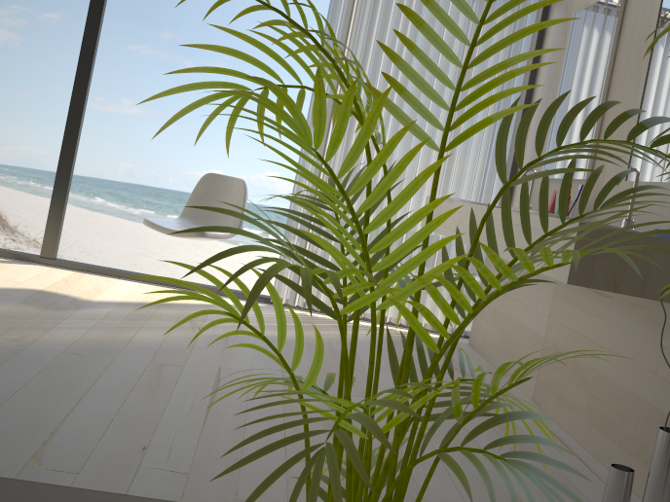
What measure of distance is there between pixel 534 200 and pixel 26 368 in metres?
2.75

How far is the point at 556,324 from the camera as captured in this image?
11.5ft

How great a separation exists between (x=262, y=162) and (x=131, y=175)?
219 cm

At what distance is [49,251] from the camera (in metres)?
4.82

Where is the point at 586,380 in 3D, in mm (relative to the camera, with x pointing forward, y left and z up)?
(3101, -912, -471)

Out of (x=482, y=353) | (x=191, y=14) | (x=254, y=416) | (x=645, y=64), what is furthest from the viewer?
(x=191, y=14)

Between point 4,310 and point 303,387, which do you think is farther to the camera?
point 4,310

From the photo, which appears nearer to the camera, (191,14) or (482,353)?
(482,353)

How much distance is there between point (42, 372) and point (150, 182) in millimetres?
12424

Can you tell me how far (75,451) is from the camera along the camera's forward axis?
7.00 feet

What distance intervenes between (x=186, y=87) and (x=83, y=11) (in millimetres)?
13914

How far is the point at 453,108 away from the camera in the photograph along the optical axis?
3.58 feet

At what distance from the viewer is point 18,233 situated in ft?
47.3

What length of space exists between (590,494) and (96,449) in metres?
1.39

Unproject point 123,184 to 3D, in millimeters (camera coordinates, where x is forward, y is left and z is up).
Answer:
(14793, 3563, 1136)

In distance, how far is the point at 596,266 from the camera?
2365mm

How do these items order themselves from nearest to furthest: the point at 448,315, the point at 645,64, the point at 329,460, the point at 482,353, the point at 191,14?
the point at 329,460 < the point at 448,315 < the point at 645,64 < the point at 482,353 < the point at 191,14

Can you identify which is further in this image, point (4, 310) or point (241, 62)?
point (241, 62)

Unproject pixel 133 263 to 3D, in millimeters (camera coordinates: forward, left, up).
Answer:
(14983, 3407, -195)

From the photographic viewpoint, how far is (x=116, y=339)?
338 centimetres

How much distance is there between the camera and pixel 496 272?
14.9 ft

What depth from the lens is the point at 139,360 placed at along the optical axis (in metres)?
3.12

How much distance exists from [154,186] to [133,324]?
453 inches
